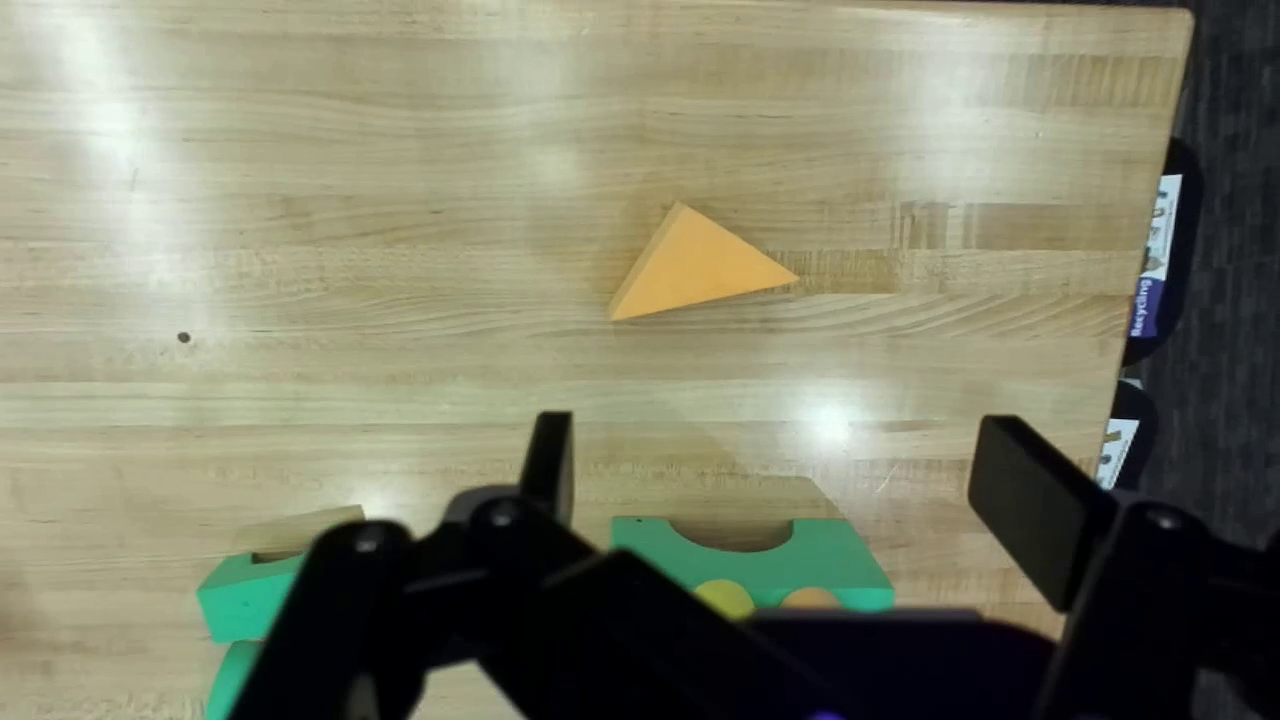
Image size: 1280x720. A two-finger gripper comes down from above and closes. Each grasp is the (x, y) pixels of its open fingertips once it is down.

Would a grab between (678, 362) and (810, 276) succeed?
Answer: No

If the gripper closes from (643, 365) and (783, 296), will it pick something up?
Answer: No

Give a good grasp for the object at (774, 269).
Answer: [[678, 180], [702, 308]]

